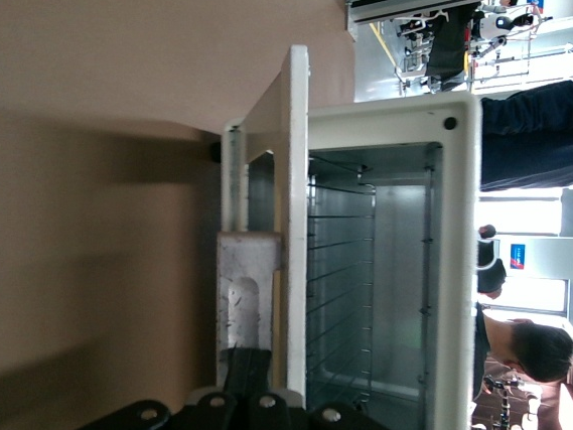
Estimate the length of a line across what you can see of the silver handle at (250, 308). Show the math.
True span ≈ 2.2 cm
Endpoints: (218, 308), (272, 308)
Span in pixels = 272 − 218 = 54 px
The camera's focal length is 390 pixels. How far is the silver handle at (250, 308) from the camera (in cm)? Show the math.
Distance = focal length × true span ÷ span in pixels = 390 × 2.2 ÷ 54 = 15.9 cm
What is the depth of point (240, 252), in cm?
15.9
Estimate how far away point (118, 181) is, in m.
0.250
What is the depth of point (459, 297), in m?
0.229
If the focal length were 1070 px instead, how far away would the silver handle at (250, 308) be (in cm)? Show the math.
Distance = focal length × true span ÷ span in pixels = 1070 × 2.2 ÷ 54 = 43.6 cm
